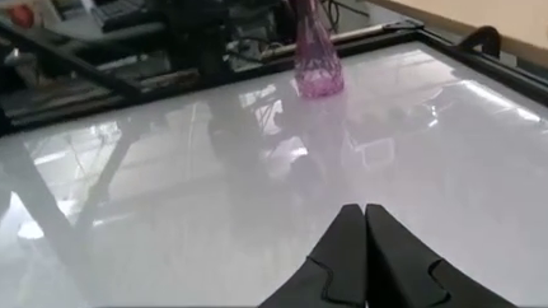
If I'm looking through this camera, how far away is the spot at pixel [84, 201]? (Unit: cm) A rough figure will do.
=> 47 centimetres
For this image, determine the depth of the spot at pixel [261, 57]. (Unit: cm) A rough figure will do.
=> 74 centimetres
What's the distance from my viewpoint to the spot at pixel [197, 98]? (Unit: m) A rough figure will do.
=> 0.70 metres
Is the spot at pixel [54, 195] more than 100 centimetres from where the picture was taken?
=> no
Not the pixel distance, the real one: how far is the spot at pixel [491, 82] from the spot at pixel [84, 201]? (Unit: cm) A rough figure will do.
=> 51 centimetres
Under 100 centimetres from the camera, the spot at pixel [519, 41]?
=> yes
